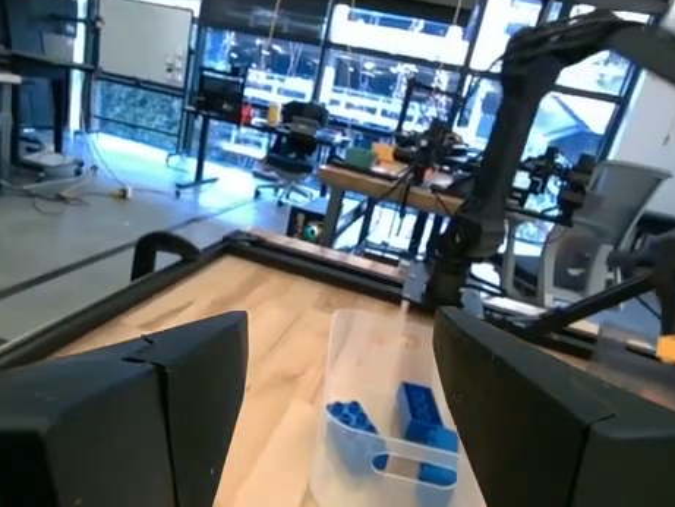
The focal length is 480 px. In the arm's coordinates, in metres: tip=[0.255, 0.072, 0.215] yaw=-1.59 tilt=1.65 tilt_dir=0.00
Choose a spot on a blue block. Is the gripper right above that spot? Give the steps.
Blue block: at (418, 411)
Going straight down, the gripper lands: below the picture
Gap right in the picture ≈ 0.145 m
Gap up in the picture ≈ 0.289 m
Picture right, in the arm's axes = (cos(yaw), sin(yaw)) = (cos(-1.59), sin(-1.59)) = (-0.019, -1.000)
Picture up, in the arm's axes = (-sin(yaw), cos(yaw)) = (1.000, -0.019)
Move = gap right × picture right + gap up × picture up = 0.145 × (-0.019, -1.000) + 0.289 × (1.000, -0.019) = (0.286, -0.150) m
Goal = tip + move = (0.255, 0.072) + (0.286, -0.150) = (0.541, -0.078) m
Length of the move = √(0.286² + (-0.150)²) = 0.323 m
Lined up (within 0.02 m)? 0.323 ≥ 0.02, so no
